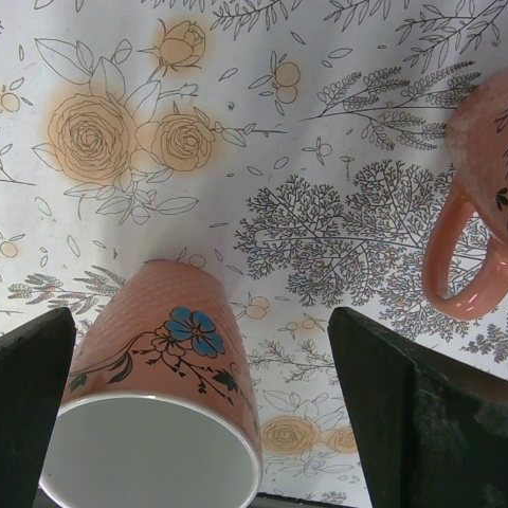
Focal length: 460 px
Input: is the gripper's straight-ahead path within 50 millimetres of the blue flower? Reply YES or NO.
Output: YES
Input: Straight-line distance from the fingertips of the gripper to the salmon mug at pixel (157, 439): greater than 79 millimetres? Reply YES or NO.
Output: NO
